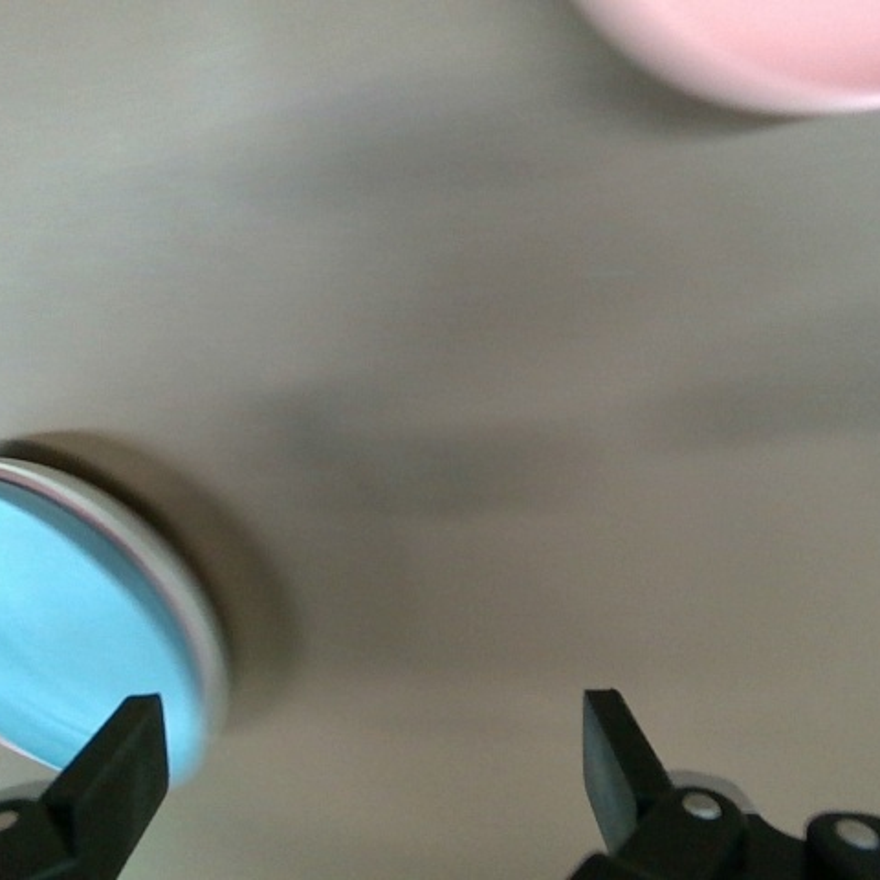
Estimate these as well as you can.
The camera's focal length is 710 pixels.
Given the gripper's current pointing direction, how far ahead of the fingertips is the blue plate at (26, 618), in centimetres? Around 20.0cm.
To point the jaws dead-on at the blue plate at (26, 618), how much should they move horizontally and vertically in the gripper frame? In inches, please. 7.7in left, 2.2in down.
